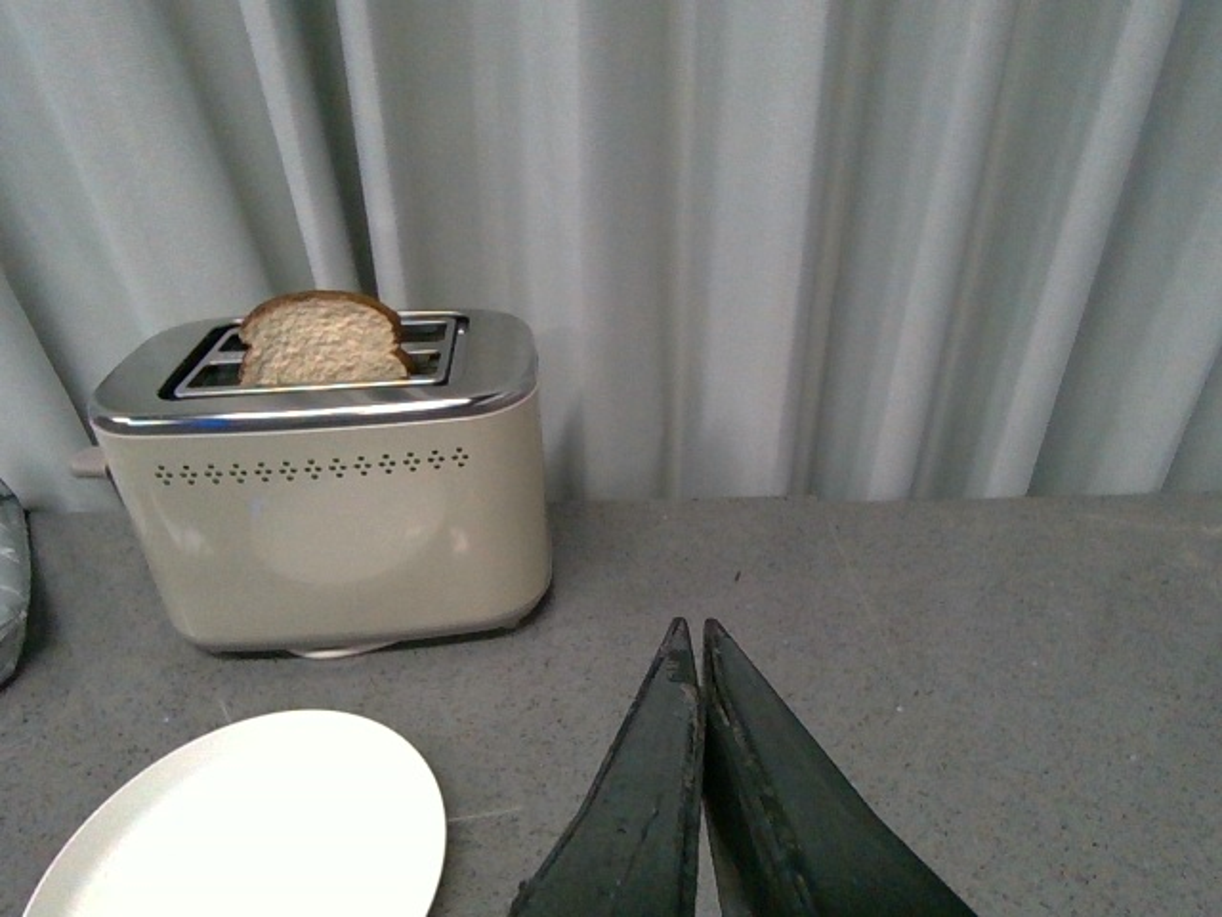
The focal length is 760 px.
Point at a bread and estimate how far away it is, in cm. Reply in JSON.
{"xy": [316, 335], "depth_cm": 44.4}
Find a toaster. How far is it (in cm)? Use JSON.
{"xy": [319, 520], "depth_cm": 43.6}
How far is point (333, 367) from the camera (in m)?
0.452
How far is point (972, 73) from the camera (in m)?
0.491
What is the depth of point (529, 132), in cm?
54.5
